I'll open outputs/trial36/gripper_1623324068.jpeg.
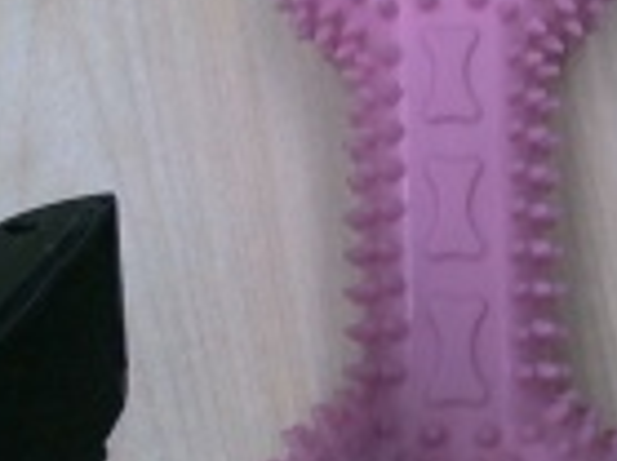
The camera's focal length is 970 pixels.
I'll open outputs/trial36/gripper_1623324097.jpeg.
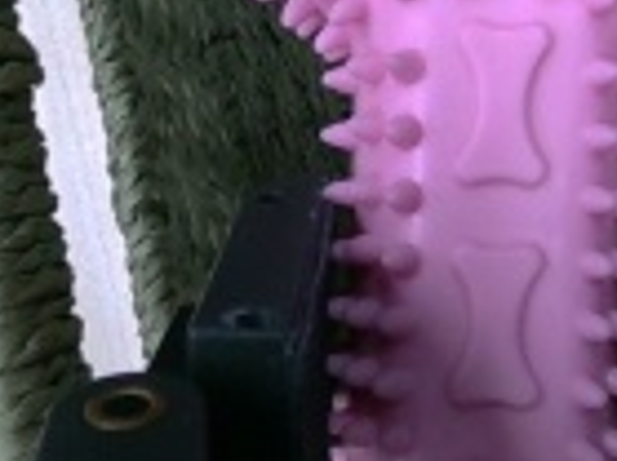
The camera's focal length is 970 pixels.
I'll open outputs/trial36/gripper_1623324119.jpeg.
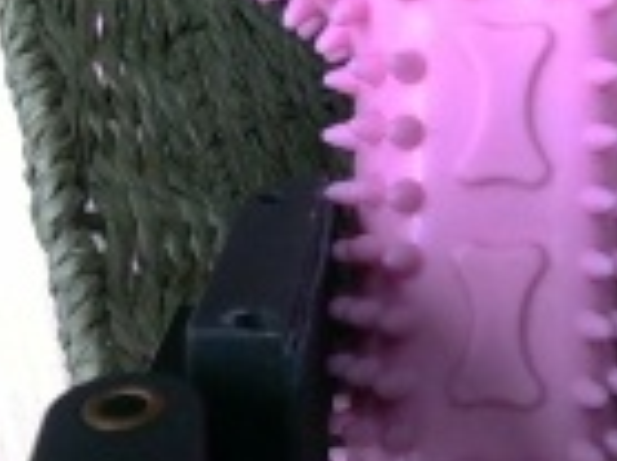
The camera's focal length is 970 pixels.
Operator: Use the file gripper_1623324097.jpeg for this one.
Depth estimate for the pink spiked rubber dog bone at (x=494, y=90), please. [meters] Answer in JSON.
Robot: {"answer_m": 0.074}
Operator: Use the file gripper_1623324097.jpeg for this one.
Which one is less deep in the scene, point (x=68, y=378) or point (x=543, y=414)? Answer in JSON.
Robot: {"answer": "point (x=543, y=414)"}
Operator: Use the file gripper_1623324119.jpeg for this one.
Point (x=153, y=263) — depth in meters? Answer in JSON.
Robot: {"answer_m": 0.146}
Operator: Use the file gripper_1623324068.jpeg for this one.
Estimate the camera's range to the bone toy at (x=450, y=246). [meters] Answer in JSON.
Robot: {"answer_m": 0.140}
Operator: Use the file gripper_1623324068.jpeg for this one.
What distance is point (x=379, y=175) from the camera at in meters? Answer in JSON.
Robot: {"answer_m": 0.145}
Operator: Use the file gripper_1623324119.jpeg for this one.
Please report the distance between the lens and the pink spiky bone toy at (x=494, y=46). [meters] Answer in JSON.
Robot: {"answer_m": 0.073}
